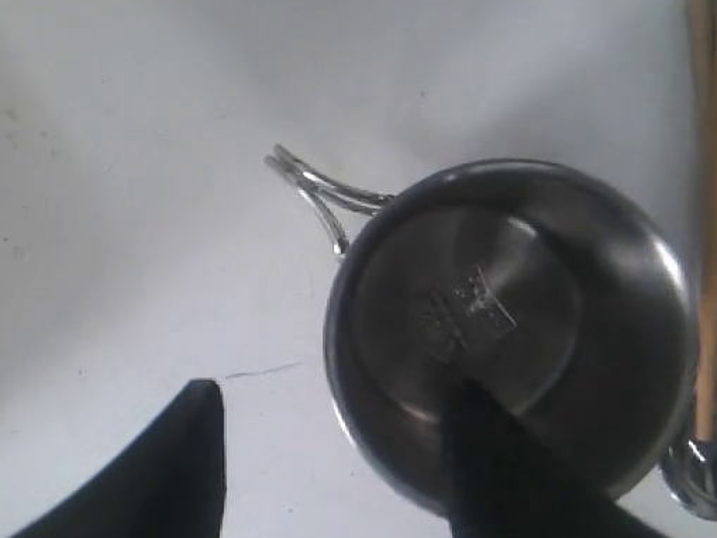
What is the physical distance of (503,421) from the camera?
10.0cm

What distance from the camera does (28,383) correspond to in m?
0.239

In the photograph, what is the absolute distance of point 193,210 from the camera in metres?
0.239

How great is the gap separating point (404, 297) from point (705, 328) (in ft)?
0.310

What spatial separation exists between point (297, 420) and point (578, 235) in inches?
4.28

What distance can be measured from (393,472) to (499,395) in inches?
3.19

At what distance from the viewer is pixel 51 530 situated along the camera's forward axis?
0.073 metres

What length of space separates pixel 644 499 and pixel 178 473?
0.194 meters

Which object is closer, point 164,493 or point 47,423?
point 164,493

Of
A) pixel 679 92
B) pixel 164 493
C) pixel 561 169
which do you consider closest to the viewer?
pixel 164 493

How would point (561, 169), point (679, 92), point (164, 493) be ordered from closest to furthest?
point (164, 493) → point (561, 169) → point (679, 92)

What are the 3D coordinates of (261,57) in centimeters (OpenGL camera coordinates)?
(-3.4, 7.4, -23.9)

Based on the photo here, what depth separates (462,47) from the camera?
236 millimetres

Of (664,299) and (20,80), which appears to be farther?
(20,80)

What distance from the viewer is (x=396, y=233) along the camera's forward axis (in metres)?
0.236

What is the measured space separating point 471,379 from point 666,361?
0.073 m

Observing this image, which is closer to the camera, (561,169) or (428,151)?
(561,169)

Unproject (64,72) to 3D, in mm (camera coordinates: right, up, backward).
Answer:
(-104, 70, -241)

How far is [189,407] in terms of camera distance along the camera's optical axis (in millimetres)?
105

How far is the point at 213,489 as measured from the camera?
0.340 ft

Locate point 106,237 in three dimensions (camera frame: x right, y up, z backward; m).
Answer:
(-0.088, 0.011, -0.239)

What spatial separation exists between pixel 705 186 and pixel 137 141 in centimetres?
19.0

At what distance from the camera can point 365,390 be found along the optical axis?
0.221 m
